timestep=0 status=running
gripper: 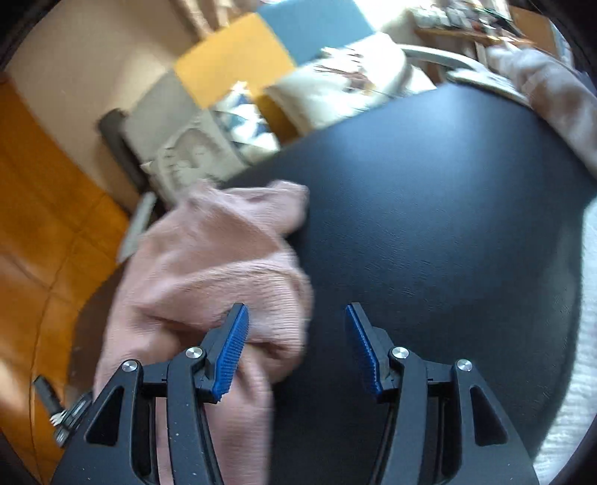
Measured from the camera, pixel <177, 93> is 65.4 centimetres away.
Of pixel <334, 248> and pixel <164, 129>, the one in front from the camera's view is pixel <334, 248>.
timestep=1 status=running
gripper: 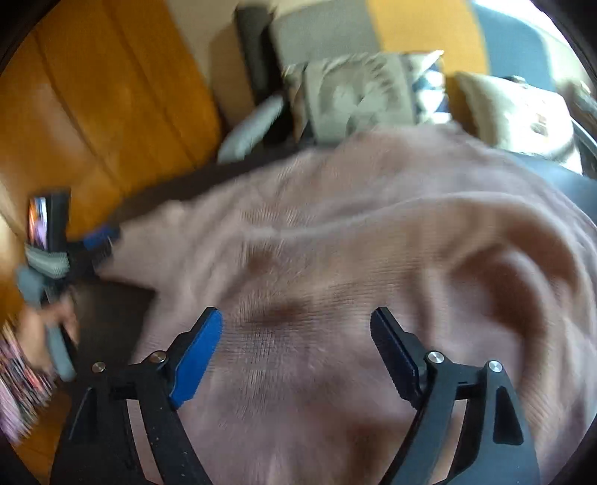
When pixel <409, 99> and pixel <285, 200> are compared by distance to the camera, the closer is pixel <285, 200>.
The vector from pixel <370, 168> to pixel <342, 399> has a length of 19.6 centimetres.
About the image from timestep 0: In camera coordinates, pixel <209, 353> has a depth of 7.6 centimetres.
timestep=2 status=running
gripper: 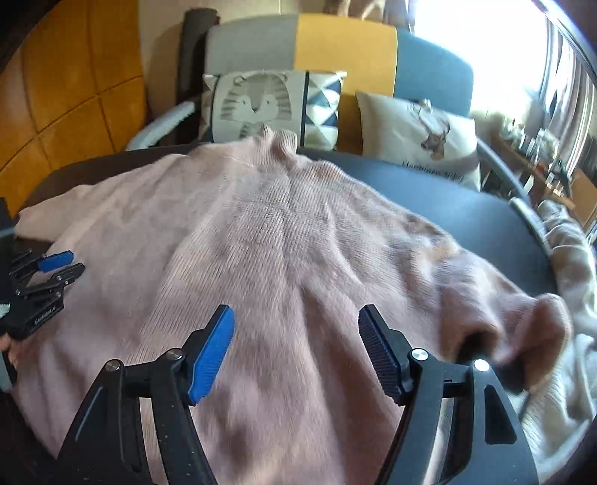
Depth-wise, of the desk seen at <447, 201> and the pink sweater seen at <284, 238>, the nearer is the pink sweater.
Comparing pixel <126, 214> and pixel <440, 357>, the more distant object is pixel <126, 214>.
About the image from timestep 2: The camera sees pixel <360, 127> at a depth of 71.6 centimetres.
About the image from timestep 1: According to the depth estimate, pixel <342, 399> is 9.9 centimetres from the camera.
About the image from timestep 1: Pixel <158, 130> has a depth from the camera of 79.4 centimetres.
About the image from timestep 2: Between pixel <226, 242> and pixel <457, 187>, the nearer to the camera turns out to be pixel <226, 242>.
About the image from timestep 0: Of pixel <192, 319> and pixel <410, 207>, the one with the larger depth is pixel <410, 207>.
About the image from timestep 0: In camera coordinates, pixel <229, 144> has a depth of 67.8 centimetres.
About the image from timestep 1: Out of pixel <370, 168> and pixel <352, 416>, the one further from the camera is pixel <370, 168>.
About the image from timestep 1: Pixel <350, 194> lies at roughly 19.5 centimetres from the camera.
